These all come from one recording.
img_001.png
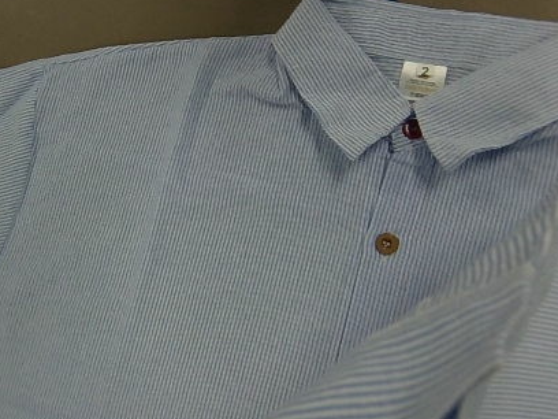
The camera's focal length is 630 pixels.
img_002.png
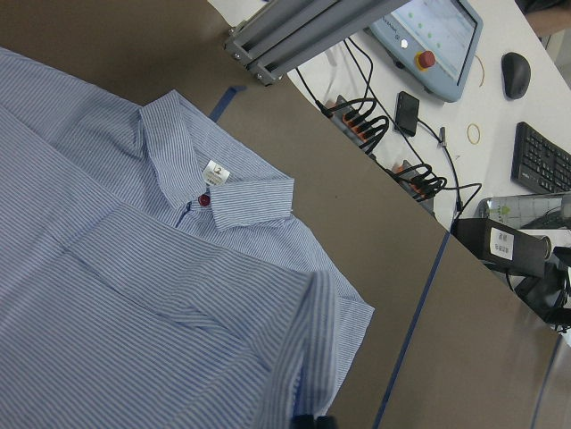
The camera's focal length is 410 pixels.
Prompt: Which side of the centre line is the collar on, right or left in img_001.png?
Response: right

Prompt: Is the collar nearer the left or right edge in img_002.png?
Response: left

